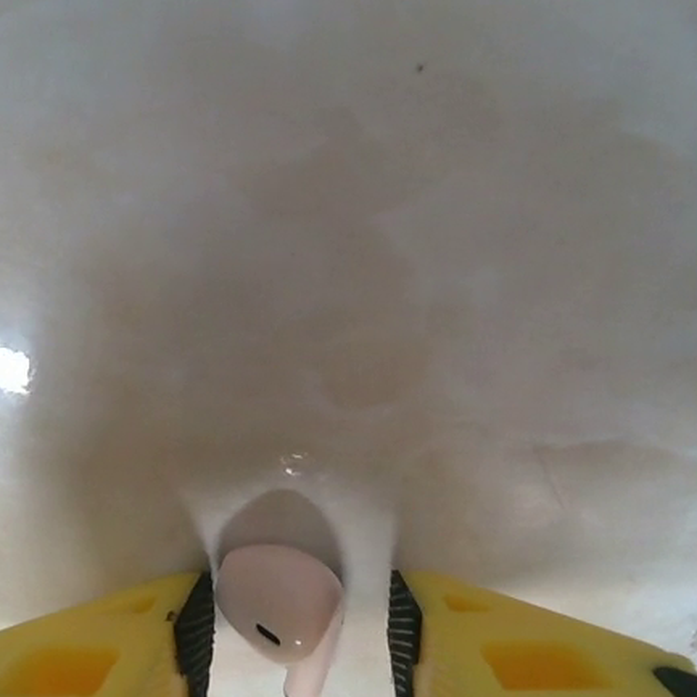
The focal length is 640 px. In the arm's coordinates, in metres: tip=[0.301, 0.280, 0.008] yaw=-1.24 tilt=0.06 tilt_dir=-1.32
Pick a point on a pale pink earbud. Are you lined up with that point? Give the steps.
Pale pink earbud: at (280, 596)
Spot straight below the gripper: (300, 601)
Gap right in the image ≈ -0.003 m
Gap up in the image ≈ 0.006 m
Image right, in the arm's axes = (cos(yaw), sin(yaw)) = (cos(-1.24), sin(-1.24)) = (0.325, -0.946)
Image up, in the arm's axes = (-sin(yaw), cos(yaw)) = (0.946, 0.325)
Move = gap right · image right + gap up · image up = -0.003 · (0.325, -0.946) + 0.006 · (0.946, 0.325) = (0.005, 0.005) m
Goal = tip + move = (0.301, 0.280) + (0.005, 0.005) = (0.306, 0.285) m
Length of the move = √(0.005² + 0.005²) = 0.007 m
Lined up (within 0.02 m)? 0.007 < 0.02, so yes
